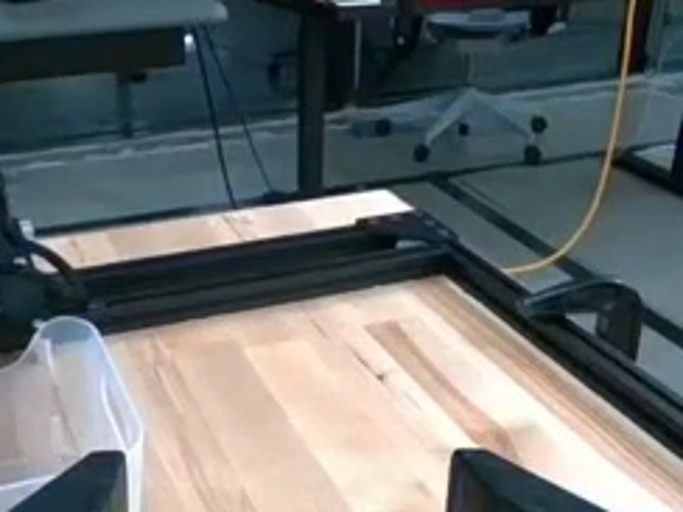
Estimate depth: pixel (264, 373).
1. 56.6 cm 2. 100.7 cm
1

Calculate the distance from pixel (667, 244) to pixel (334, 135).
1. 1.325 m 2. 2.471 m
1

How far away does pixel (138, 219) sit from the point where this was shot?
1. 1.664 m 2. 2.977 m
2

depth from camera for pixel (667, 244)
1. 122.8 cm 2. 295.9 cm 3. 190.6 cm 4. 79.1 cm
2

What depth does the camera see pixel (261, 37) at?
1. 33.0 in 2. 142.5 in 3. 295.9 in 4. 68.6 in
2

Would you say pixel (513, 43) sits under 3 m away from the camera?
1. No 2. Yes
1

